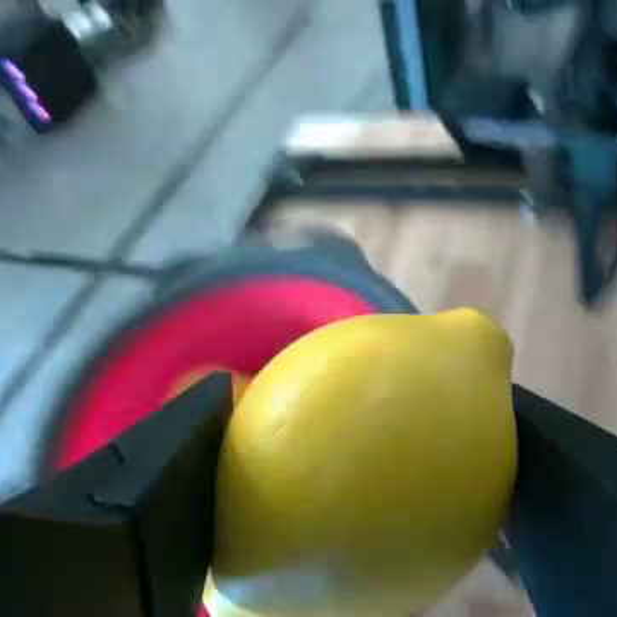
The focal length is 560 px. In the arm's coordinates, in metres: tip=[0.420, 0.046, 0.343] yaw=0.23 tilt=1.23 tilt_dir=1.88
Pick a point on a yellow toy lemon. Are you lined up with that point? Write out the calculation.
Yellow toy lemon: at (365, 473)
Spot straight below the gripper: (355, 409)
Error right in the image ≈ 0.003 m
Error up in the image ≈ -0.027 m
Image right, in the arm's axes = (cos(yaw), sin(yaw)) = (cos(0.23), sin(0.23)) = (0.974, 0.228)
Image up, in the arm's axes = (-sin(yaw), cos(yaw)) = (-0.228, 0.974)
Move = error right * image right + error up * image up = 0.003 * (0.974, 0.228) + (-0.027) * (-0.228, 0.974) = (0.009, -0.026) m
Target = tip + move = (0.420, 0.046) + (0.009, -0.026) = (0.429, 0.020) m
Length of the move = sqrt(0.009^2 + (-0.026)^2) = 0.028 m
Lined up (within 0.02 m)? 0.028 >= 0.02, so no
